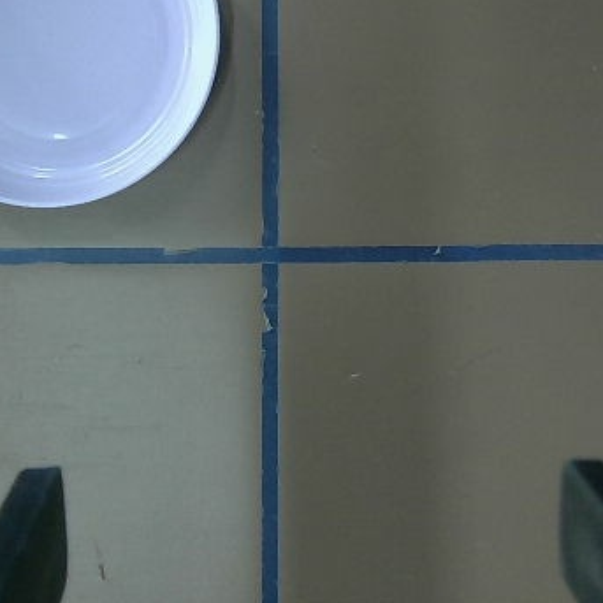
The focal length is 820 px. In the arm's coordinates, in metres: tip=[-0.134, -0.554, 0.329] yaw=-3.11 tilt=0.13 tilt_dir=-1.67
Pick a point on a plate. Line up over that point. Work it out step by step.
Plate: at (46, 21)
Spot straight below the gripper: (260, 293)
Gap right in the picture ≈ -0.125 m
Gap up in the picture ≈ 0.168 m
Picture right, in the arm's axes = (cos(yaw), sin(yaw)) = (cos(-3.11), sin(-3.11)) = (-1.000, -0.032)
Picture up, in the arm's axes = (-sin(yaw), cos(yaw)) = (0.032, -1.000)
Move = gap right × picture right + gap up × picture up = -0.125 × (-1.000, -0.032) + 0.168 × (0.032, -1.000) = (0.130, -0.164) m
Goal = tip + move = (-0.134, -0.554) + (0.130, -0.164) = (-0.004, -0.718) m
Length of the move = √(0.130² + (-0.164)²) = 0.209 m
Lined up before the move (within 0.02 m)? 0.209 ≥ 0.02, so no
